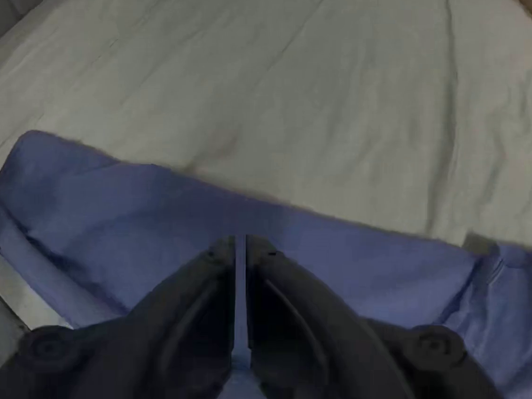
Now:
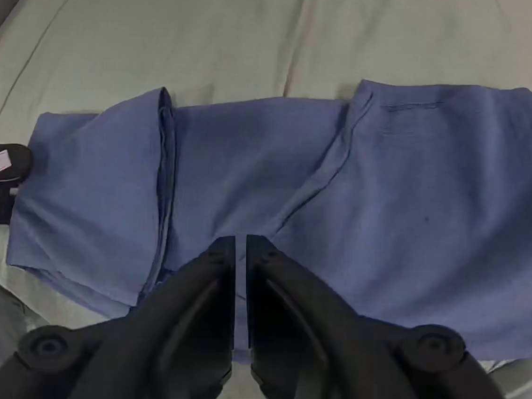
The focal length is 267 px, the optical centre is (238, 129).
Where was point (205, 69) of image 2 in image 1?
[362, 182]
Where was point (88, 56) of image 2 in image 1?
[200, 93]
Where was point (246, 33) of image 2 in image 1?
[401, 154]
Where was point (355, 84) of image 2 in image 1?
[476, 236]
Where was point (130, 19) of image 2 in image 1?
[261, 70]
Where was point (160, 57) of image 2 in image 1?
[309, 144]
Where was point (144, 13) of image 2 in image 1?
[280, 72]
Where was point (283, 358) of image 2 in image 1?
on the gripper
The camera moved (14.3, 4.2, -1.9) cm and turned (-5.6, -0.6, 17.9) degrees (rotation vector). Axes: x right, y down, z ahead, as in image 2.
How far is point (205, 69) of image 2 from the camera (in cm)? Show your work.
Match in image 1: (362, 182)
Lens distortion: too large to triangulate
Depth ~ 23.1 cm
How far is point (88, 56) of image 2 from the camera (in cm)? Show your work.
Match in image 1: (200, 93)
Lens distortion: too large to triangulate
Depth ~ 30.6 cm
